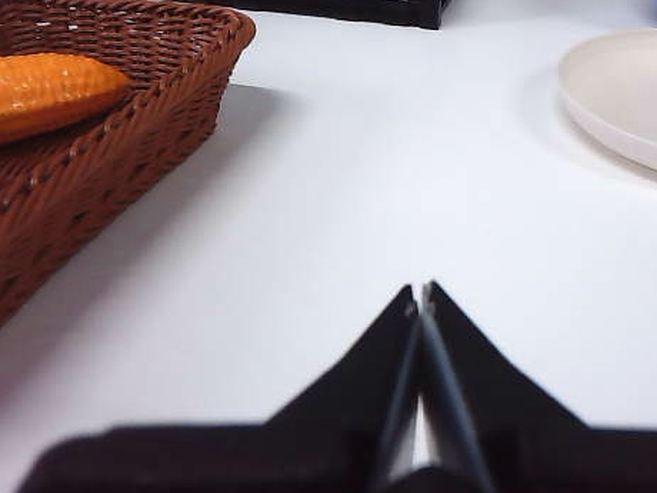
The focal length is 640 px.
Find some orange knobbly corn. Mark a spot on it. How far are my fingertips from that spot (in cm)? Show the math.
Where the fingertips would meet: pixel (420, 301), depth ~ 13.4 cm
Orange knobbly corn: pixel (32, 96), depth ~ 34.0 cm
Forward = object depth - fingertip depth = 34.0 - 13.4 = 20.6 cm
Right of the fingertips ~ -20.4 cm
Down from the fingertips ~ -6.8 cm
Distance = sqrt(forward**2 + right**2 + down**2) = sqrt(20.6**2 + (-20.4)**2 + (-6.8)**2) = 29.8 cm
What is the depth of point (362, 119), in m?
0.431
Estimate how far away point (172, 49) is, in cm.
41.0
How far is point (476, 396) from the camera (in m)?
0.086
